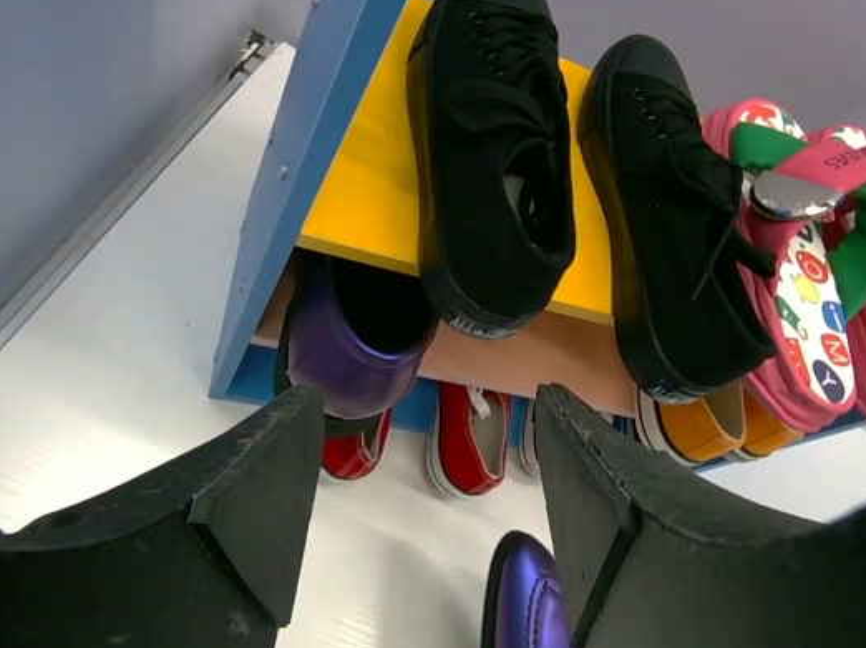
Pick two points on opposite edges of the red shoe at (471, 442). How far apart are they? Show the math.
Actual size ~ 7.0 cm
Edges: (429, 436), (506, 448)
Size in pixels = sqrt((506 - 429)**2 + (448 - 436)**2) = 78 px
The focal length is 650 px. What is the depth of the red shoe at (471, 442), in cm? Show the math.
Depth = focal length * actual size / size in pixels = 650 * 7.0 / 78 = 58.3 cm
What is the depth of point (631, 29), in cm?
56.0
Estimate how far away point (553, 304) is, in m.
0.365
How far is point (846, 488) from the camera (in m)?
0.818
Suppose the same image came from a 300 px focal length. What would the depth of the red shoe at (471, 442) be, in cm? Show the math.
Depth = focal length * actual size / size in pixels = 300 * 7.0 / 78 = 26.9 cm
